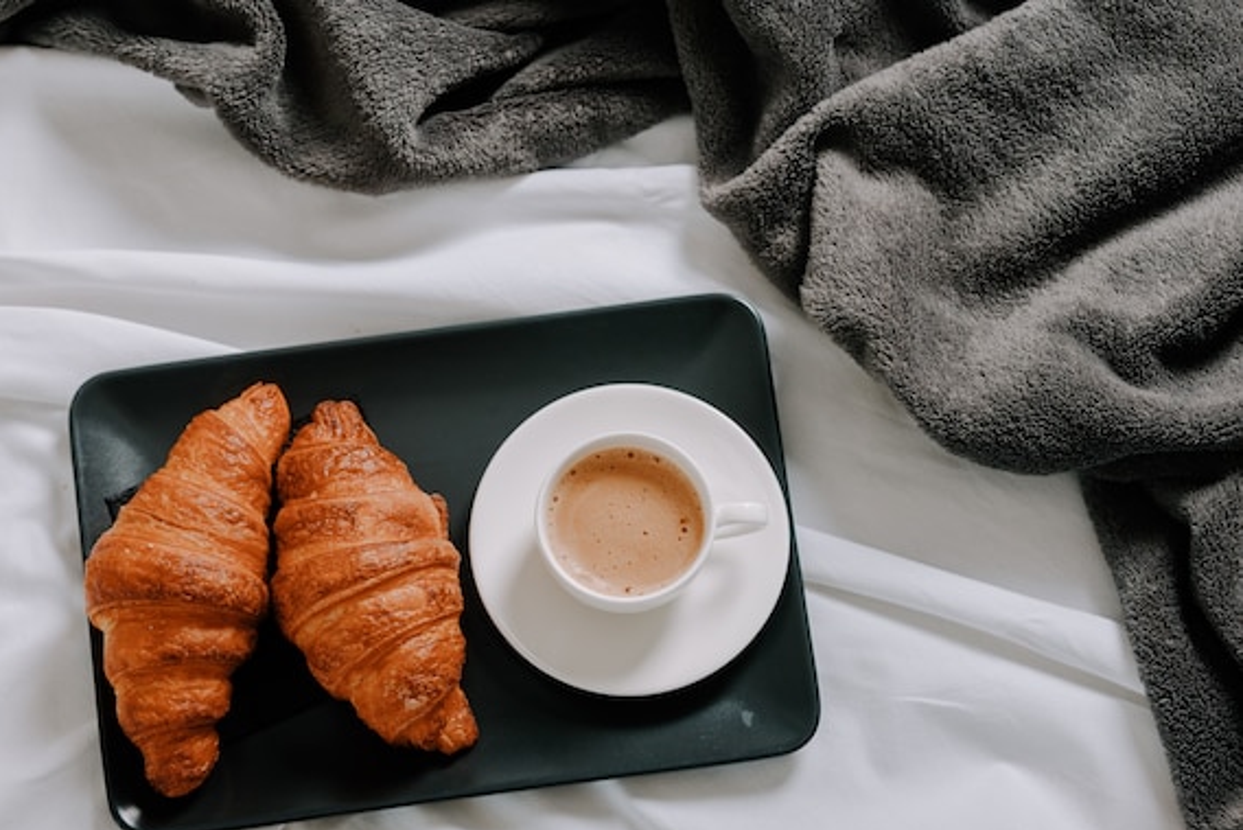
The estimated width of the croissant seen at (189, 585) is 7.7 cm.
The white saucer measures 13.6 cm across.
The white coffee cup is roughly 7.5 cm across.
